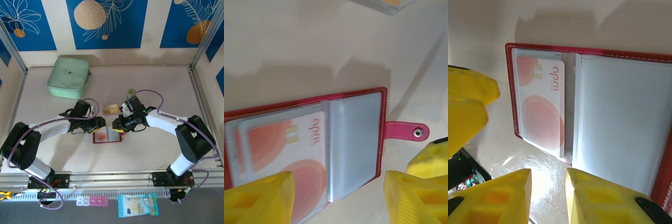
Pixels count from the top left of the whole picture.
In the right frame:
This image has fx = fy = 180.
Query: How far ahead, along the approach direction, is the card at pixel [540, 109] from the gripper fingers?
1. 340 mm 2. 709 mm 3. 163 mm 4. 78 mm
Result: 4
